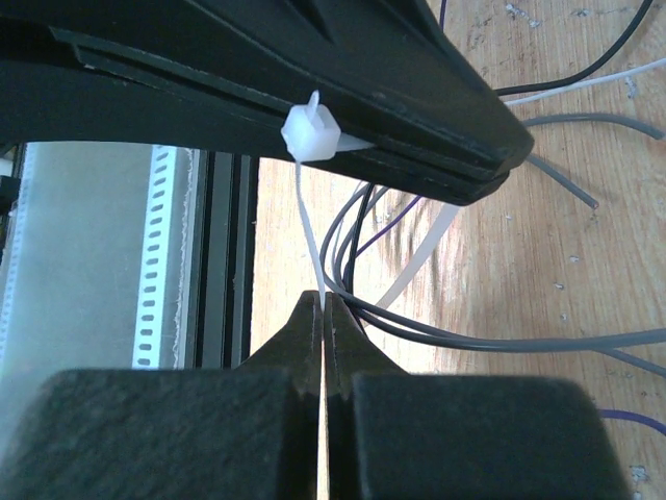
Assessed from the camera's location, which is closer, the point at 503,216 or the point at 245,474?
the point at 245,474

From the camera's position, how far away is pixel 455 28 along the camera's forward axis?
19.3 centimetres

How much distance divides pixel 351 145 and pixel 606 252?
0.117 meters

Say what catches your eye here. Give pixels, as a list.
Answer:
- white tie (310, 132)
- wires (488, 345)

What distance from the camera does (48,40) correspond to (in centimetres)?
6.8

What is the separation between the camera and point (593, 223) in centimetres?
14.6

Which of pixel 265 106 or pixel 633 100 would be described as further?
pixel 633 100

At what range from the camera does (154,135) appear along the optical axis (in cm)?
8.3

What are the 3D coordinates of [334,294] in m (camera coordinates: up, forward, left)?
(-0.014, 0.139, 0.000)

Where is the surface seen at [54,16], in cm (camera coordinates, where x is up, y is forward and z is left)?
(3.7, 6.3, 4.4)

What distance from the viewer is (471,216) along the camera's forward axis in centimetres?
17.5

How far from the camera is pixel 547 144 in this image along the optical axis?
160mm

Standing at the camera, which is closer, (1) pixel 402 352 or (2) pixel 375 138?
(2) pixel 375 138

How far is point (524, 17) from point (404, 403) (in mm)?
197

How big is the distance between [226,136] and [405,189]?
0.037 meters

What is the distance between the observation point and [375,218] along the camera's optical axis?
20.6 centimetres

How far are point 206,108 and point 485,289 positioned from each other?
13.2 cm

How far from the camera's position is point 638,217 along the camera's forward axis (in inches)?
5.45
